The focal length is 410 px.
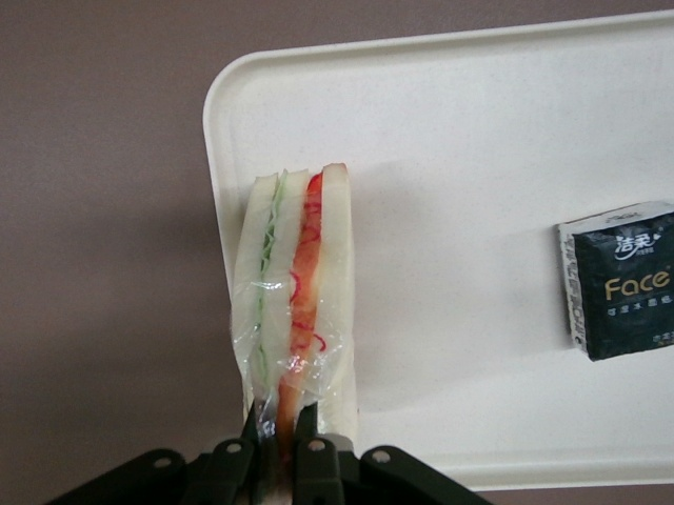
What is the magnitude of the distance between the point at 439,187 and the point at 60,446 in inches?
11.93

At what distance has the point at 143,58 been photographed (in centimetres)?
21.7

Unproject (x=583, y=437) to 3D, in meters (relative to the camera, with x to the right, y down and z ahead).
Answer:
(0.156, 0.115, 0.260)

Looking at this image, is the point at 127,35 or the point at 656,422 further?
the point at 656,422

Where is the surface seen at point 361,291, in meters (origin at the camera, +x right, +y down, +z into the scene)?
(0.013, 0.020, 0.242)

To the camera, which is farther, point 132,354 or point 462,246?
point 132,354

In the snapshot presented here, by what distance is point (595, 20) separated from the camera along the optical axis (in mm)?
201

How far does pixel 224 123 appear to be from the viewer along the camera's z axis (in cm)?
21.9

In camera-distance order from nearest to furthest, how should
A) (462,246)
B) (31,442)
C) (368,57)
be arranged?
(368,57)
(462,246)
(31,442)

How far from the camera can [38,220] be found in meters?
0.240

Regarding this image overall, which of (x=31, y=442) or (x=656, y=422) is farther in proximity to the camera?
(x=31, y=442)

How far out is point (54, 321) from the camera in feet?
0.839

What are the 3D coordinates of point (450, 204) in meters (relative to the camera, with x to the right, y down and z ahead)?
(0.062, -0.030, 0.229)

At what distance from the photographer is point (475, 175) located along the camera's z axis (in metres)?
0.224

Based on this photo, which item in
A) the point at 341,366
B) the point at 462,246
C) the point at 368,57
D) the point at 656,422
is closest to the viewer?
the point at 341,366

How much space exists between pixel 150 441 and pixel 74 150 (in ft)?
0.629

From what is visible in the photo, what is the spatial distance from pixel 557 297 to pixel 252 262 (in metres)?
0.180

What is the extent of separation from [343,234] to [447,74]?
4.15 inches

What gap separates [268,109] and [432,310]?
0.148m

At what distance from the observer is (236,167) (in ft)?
0.737

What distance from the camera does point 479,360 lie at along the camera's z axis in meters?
0.251

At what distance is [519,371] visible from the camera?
0.252 meters

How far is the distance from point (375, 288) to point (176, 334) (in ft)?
0.418
